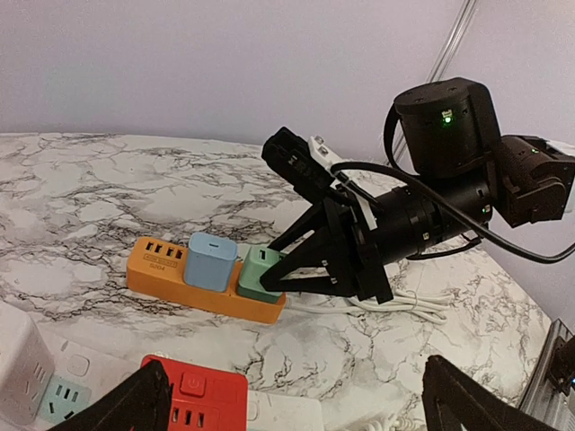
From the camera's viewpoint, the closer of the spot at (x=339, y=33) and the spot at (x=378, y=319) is the spot at (x=378, y=319).
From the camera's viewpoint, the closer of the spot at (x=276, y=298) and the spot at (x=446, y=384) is the spot at (x=446, y=384).
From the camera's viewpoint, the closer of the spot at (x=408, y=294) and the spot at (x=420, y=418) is the spot at (x=420, y=418).
